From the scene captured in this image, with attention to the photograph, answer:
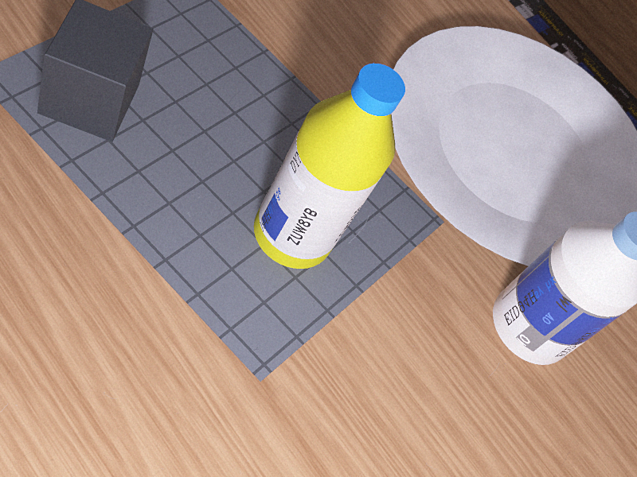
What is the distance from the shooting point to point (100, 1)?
74.1 centimetres

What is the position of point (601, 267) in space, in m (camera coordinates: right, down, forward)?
(0.190, 0.020, 0.611)

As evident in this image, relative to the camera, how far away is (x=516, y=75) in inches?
33.44

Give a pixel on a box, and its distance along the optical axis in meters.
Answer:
(93,69), 0.618 meters

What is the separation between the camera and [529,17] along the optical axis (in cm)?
210.0

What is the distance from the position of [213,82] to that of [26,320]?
0.26 meters

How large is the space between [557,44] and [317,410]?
166.1cm

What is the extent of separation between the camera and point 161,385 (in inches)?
23.25

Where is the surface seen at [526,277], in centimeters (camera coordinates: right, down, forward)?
(15.3, 2.9, 67.0)

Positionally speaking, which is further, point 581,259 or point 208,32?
point 208,32

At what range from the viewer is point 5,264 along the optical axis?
59.8 centimetres

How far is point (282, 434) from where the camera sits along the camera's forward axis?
1.971 feet

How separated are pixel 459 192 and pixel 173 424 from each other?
1.016ft

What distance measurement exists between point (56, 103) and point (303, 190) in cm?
19.7

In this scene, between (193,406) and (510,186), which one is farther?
(510,186)

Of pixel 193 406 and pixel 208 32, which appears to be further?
pixel 208 32

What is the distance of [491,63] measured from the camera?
84.3cm

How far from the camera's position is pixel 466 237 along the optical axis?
740mm
